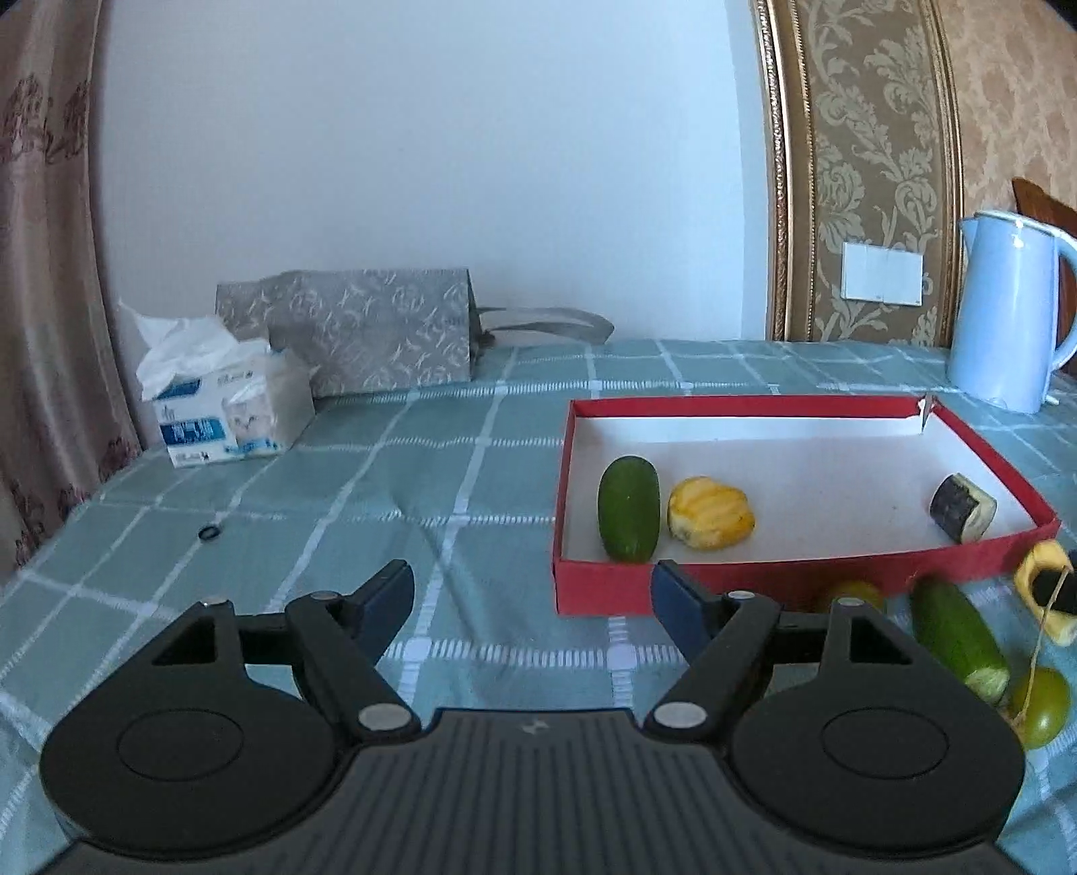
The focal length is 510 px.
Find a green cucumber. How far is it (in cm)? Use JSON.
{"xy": [630, 499], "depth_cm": 25.3}
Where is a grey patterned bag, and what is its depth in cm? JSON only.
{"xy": [371, 329], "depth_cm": 48.6}
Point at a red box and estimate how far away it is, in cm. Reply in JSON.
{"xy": [861, 523], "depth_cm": 25.7}
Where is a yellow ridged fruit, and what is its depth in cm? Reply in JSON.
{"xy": [708, 515], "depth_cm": 25.0}
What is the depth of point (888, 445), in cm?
33.0
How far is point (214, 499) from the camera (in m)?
0.331
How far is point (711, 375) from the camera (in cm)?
49.9
